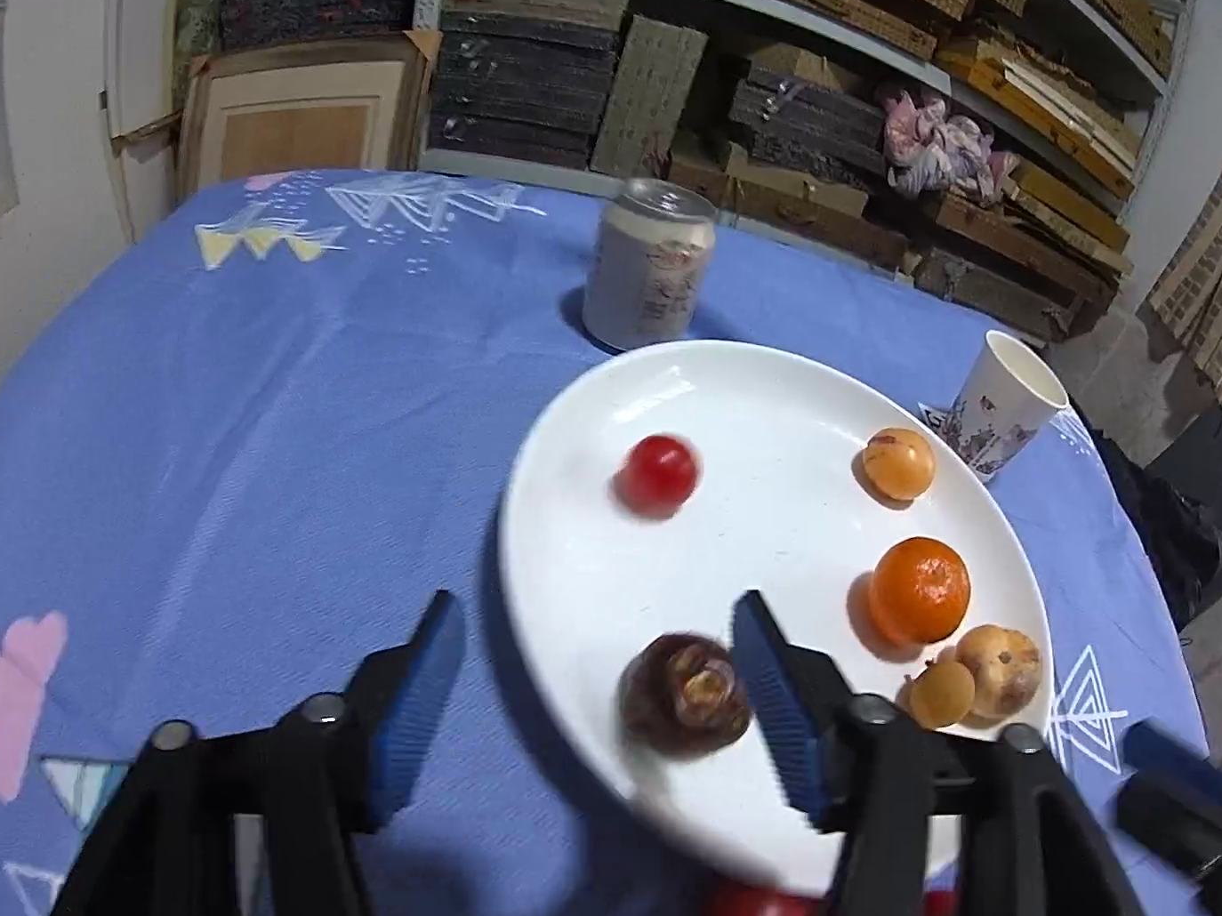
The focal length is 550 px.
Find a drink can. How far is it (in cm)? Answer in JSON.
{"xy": [656, 231], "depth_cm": 25.7}
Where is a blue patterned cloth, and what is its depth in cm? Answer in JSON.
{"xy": [231, 472], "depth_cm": 20.1}
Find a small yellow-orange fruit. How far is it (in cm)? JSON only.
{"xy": [898, 461], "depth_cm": 24.8}
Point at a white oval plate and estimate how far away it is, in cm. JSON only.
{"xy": [780, 517], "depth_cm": 23.8}
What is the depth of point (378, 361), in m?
0.264
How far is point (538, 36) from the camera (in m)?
0.890
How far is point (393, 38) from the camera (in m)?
0.821
